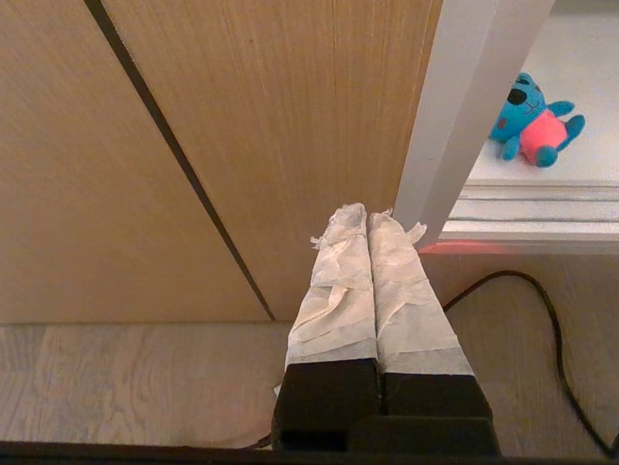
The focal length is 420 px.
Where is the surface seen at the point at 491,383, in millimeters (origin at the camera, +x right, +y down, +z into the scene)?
(293, 242, 660)

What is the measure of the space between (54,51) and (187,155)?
0.097m

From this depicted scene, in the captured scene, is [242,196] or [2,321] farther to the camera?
[2,321]

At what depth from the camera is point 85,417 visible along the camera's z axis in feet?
2.220

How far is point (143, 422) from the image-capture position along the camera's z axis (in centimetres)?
66.8

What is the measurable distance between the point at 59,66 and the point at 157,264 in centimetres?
28.3

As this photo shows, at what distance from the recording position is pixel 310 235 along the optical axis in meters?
0.404

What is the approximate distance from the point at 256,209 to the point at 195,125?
110 mm

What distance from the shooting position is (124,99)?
0.805 ft

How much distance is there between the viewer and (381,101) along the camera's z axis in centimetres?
24.5

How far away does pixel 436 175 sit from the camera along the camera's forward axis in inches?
20.78

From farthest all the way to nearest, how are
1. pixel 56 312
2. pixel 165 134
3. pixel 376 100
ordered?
pixel 56 312 → pixel 165 134 → pixel 376 100

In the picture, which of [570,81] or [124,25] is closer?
[124,25]

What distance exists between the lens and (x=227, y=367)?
69.6 centimetres

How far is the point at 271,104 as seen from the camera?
0.248 m

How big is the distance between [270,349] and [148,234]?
36.7cm

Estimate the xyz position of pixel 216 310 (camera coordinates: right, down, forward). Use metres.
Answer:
(-0.144, 0.120, 0.654)

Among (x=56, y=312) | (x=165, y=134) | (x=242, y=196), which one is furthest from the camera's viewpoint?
(x=56, y=312)

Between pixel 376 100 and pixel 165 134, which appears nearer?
pixel 376 100

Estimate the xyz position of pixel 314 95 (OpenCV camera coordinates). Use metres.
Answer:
(0.003, -0.078, 0.241)

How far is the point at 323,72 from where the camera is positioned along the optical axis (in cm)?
22.5

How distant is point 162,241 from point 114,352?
40.5cm

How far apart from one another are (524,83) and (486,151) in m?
0.130
